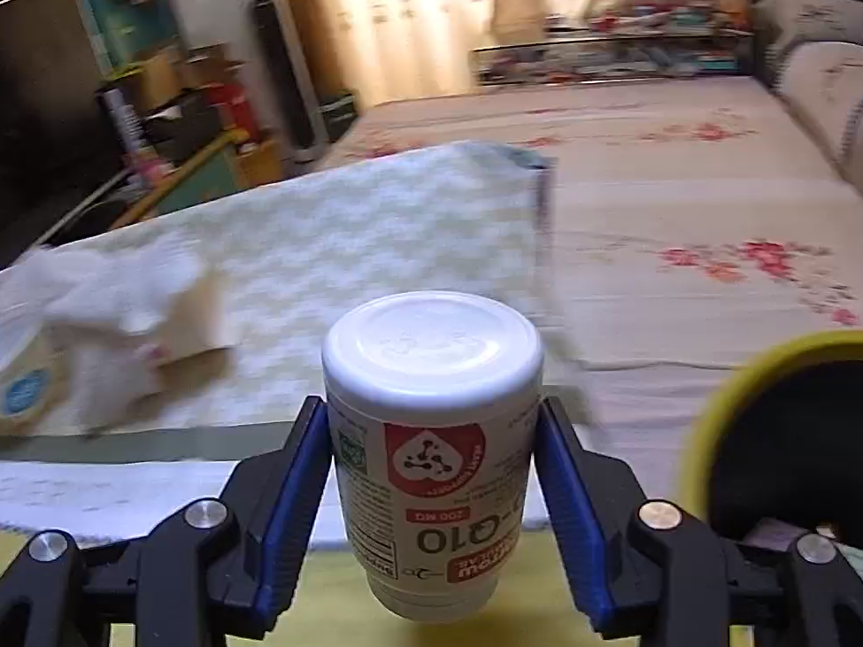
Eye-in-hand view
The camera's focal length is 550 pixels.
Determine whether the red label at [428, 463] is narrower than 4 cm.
yes

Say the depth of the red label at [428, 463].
10.1 cm

